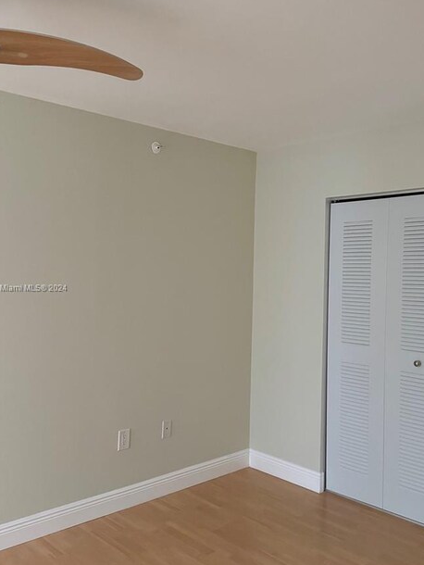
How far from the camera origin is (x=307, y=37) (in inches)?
82.6

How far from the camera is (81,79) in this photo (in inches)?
106

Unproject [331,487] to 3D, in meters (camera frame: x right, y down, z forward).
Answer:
(0.80, 1.36, 3.71)

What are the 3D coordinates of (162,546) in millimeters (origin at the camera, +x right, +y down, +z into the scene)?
(-262, 1401, 3008)

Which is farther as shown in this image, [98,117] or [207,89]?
[98,117]

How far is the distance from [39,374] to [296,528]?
1682 mm

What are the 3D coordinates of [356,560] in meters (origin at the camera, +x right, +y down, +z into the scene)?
(0.74, 1.42, 2.83)

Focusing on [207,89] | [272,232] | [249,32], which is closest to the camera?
[249,32]

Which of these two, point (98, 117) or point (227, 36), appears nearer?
point (227, 36)

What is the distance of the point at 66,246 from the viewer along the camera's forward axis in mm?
3158

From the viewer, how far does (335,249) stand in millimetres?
3667

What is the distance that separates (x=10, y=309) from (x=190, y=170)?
57.7 inches

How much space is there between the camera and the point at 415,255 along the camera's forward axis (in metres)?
3.23

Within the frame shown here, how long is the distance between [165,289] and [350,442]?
60.8 inches

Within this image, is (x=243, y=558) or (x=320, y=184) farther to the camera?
(x=320, y=184)

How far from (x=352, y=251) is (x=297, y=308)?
1.88 feet

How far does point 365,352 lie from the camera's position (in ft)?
11.5

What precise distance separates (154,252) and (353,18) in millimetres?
1964

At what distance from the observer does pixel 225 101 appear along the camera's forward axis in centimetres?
294

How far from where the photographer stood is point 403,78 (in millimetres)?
2479

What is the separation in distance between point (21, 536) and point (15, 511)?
0.48 feet

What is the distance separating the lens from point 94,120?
3.26 m

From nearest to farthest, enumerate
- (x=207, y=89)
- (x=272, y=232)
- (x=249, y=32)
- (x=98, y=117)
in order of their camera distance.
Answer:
1. (x=249, y=32)
2. (x=207, y=89)
3. (x=98, y=117)
4. (x=272, y=232)
